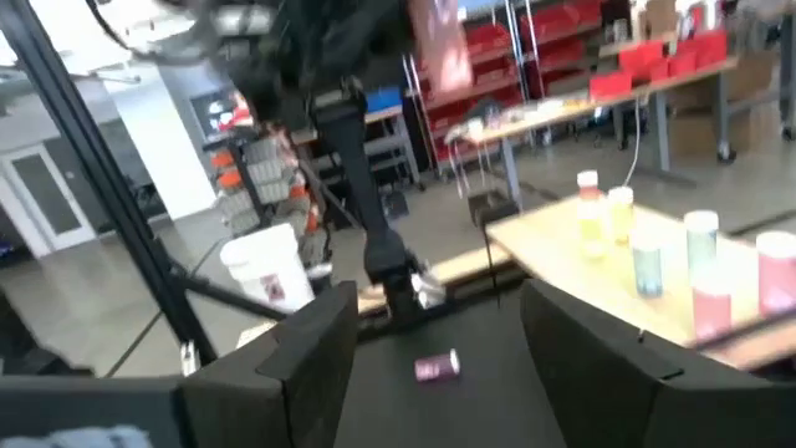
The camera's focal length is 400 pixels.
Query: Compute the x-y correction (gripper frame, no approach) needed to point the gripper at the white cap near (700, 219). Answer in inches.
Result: 11.0 inches to the right; 2.9 inches down
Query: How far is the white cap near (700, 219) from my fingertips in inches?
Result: 15.5 inches
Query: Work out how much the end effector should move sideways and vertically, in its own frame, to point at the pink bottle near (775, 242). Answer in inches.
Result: 11.5 inches to the right; 2.7 inches down
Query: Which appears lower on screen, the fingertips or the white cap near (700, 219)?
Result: the fingertips
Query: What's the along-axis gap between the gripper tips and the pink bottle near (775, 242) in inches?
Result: 7.9 inches
